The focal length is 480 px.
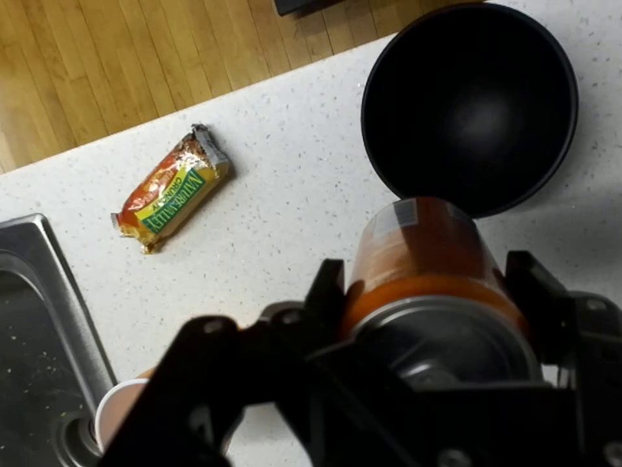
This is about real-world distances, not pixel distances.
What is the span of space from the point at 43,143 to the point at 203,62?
2.005 ft

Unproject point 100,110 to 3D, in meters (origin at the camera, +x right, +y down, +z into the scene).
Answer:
(-0.635, -0.371, 1.473)

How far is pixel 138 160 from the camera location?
41.1 cm

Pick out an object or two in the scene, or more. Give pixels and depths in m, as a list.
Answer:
- empty bowl (468, 111): 0.327 m

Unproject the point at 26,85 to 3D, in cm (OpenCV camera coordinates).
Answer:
(-88.1, -45.8, 152.6)

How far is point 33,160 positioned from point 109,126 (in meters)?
0.311

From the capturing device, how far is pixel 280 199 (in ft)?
1.252

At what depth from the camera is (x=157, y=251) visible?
0.421 metres

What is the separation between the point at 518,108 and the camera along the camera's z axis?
0.312 metres

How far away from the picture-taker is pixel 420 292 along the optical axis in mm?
122

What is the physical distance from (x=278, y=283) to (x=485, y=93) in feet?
0.700

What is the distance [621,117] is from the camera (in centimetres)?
30.8

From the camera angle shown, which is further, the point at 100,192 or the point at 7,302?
the point at 7,302

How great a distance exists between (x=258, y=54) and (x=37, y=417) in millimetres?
1005

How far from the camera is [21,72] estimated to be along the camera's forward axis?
152.2 cm

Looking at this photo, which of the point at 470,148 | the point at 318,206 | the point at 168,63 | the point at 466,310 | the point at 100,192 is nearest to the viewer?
the point at 466,310

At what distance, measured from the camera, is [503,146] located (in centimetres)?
32.2

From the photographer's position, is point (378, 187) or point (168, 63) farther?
point (168, 63)
